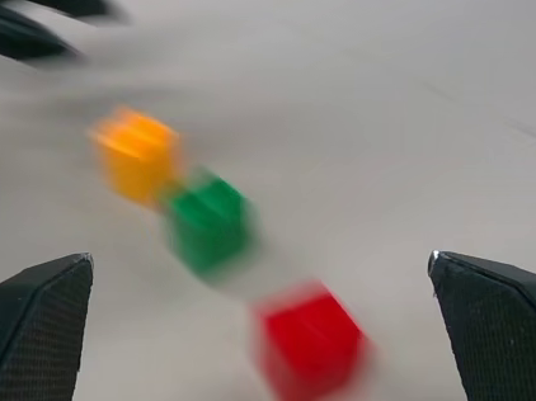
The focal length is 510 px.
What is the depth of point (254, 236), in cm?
26.9
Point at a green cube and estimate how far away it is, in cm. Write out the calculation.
Location: (207, 212)
Edge pixels: (185, 187), (230, 258)
Size in the image = sqrt((230 - 185)^2 + (258 - 187)^2) = 84 px
Real size ≈ 4.1 cm
Depth = focal length * real size / size in the image = 510 * 4.1 / 84 = 24.9 cm
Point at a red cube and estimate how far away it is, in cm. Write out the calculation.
Location: (311, 341)
Edge pixels: (286, 299), (332, 391)
Size in the image = sqrt((332 - 286)^2 + (391 - 299)^2) = 103 px
Real size ≈ 3.7 cm
Depth = focal length * real size / size in the image = 510 * 3.7 / 103 = 18.3 cm
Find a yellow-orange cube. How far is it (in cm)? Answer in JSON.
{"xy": [136, 145], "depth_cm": 27.6}
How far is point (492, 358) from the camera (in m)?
0.08
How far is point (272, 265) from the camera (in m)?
0.25
